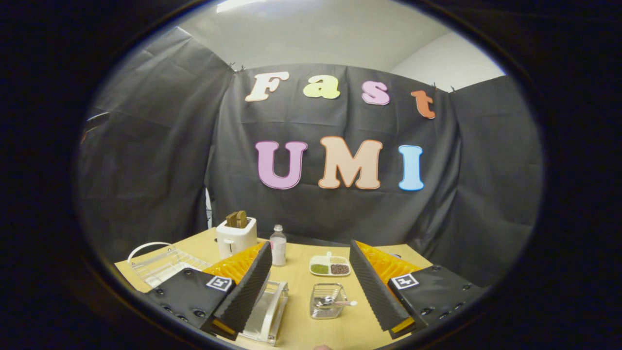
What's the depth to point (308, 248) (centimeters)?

68.7 cm from the camera.

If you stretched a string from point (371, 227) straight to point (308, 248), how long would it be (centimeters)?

Roughly 37.0 cm.

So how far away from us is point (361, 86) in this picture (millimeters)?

About 840 mm from the camera.

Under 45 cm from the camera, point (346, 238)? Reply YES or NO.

NO

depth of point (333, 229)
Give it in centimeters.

Close to 84.1 cm.

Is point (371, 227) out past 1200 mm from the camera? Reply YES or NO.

NO

